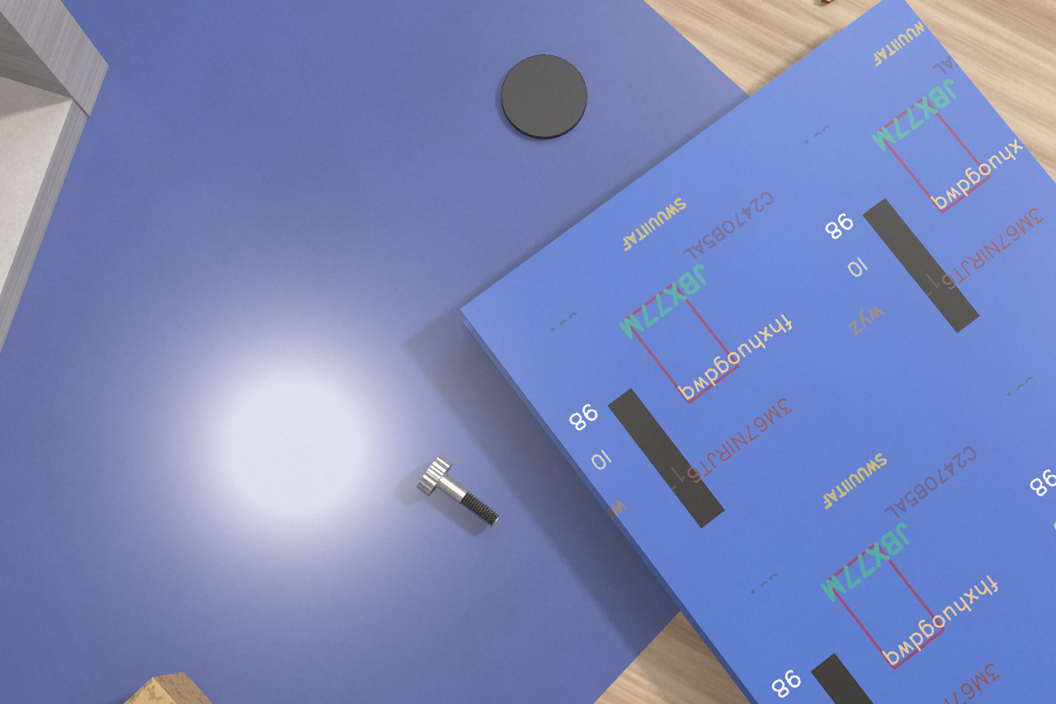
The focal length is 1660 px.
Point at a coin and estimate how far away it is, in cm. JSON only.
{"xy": [544, 96], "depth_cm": 40.8}
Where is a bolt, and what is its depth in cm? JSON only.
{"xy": [454, 490], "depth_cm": 38.7}
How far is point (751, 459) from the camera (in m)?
0.378
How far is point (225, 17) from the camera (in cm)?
41.3
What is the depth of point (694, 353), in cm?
38.2
